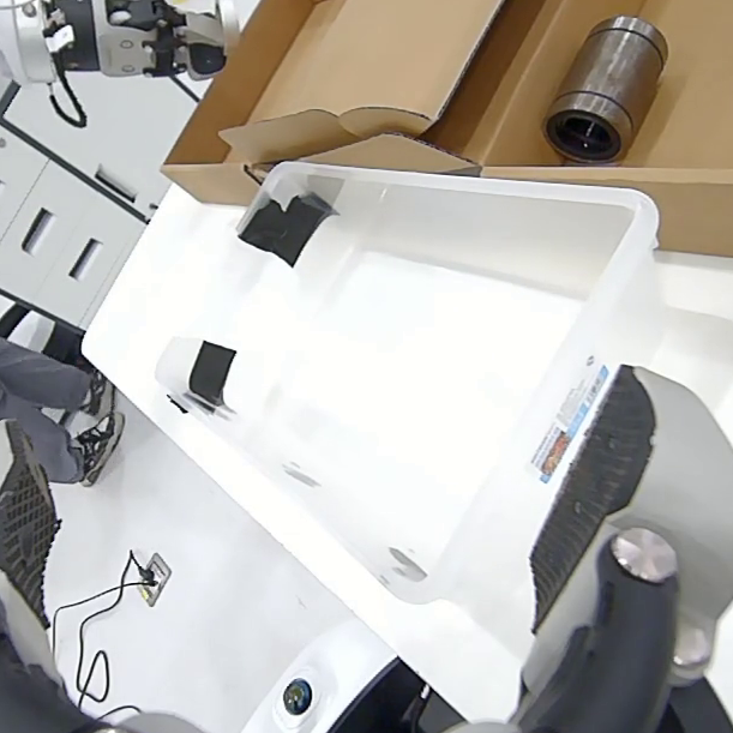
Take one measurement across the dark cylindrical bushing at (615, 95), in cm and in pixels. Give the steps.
Actual size ≈ 5.5 cm
Endpoints: (568, 72), (648, 112)
Apparent size = √((648 - 568)² + (112 - 72)²) = 89 px
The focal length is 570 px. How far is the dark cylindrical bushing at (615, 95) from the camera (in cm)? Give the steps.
Depth = focal length · actual size / apparent size = 570 · 5.5 / 89 = 35.2 cm
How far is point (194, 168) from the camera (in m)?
0.630
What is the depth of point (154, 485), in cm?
197.1
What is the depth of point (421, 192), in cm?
35.2
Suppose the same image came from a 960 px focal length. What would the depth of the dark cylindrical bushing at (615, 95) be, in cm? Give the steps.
Depth = focal length · actual size / apparent size = 960 · 5.5 / 89 = 59.3 cm
